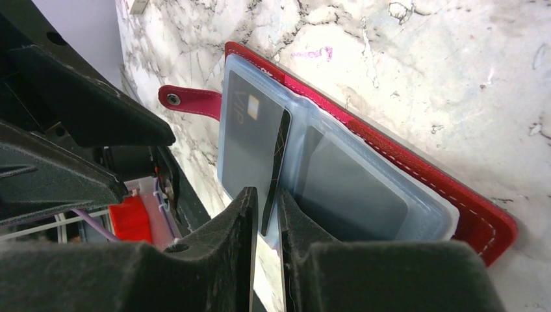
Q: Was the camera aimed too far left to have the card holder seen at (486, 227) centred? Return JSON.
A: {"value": "yes"}
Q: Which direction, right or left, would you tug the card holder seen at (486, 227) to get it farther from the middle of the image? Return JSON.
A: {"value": "right"}
